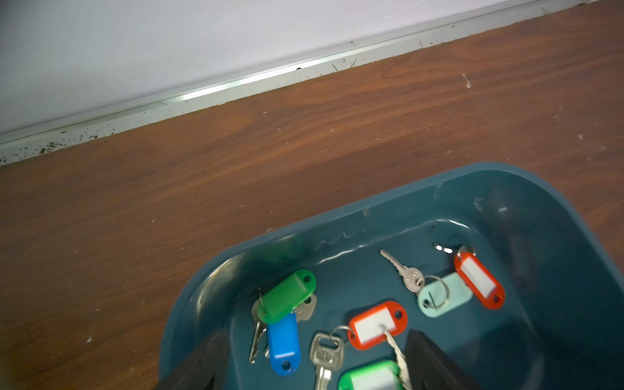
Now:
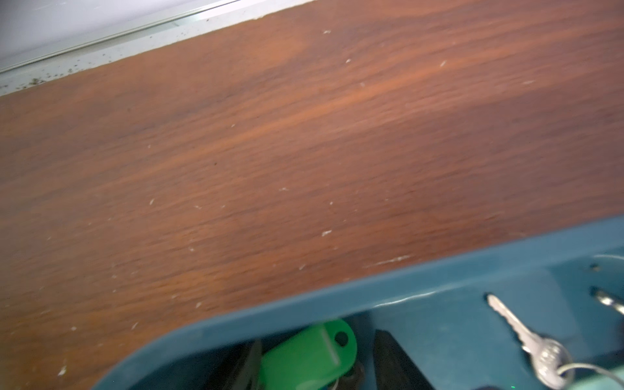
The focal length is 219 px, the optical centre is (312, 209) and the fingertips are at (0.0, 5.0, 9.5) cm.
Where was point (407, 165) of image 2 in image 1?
[314, 187]
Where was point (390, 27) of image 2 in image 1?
[302, 109]
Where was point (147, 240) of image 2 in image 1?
[151, 245]
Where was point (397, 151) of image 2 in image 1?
[308, 179]
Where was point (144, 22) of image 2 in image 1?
[140, 102]
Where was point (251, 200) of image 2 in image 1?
[221, 214]
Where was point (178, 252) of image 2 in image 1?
[173, 250]
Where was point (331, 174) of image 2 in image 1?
[270, 195]
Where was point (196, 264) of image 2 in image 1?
[186, 256]
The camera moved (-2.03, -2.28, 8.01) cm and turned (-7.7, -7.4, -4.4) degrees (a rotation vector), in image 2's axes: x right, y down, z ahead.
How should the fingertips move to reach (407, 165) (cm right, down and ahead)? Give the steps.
Match in image 1: (314, 187)
Lens distortion: small
Corrected for the turn = (314, 187) rotated by (7.7, 7.4, 4.4) degrees = (346, 158)
Shift in x = 346 - 407 = -61 px
Pixels from centre = 346 - 312 = 34 px
Depth = (focal length * move right - pixels from centre * move ahead) / shift = (219 * (-2.03) - 34 * 8.01) / (-61) = (-444.57 - 272.34) / (-61) = -716.91 / (-61) = 11.8 cm
Right of the camera ~ 5.1 cm
Down from the camera ~ -2.2 cm
Offset = (right, down, depth) - fingertips = (5.1, -2.2, 11.8) - (0.0, 5.0, 9.5) = (5.1, -7.2, 2.3) cm
Would the fingertips close on that exact spot? no
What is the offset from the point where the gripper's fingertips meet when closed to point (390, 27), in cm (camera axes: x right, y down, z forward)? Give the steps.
Match in image 1: (302, 109)
Lens distortion: small
Corrected for the turn = (302, 109) rotated by (7.7, 7.4, 4.4) degrees = (340, 71)
Shift in x = 340 - 390 = -50 px
Pixels from centre = 340 - 312 = 28 px
Depth = (focal length * move right - pixels from centre * move ahead) / shift = (219 * (-2.03) - 28 * 8.01) / (-50) = (-444.57 - 224.28) / (-50) = -668.85 / (-50) = 13.4 cm
Right of the camera ~ 4.7 cm
Down from the camera ~ -10.5 cm
Offset = (right, down, depth) - fingertips = (4.7, -10.5, 13.4) - (0.0, 5.0, 9.5) = (4.7, -15.5, 3.9) cm
Would the fingertips close on that exact spot? no
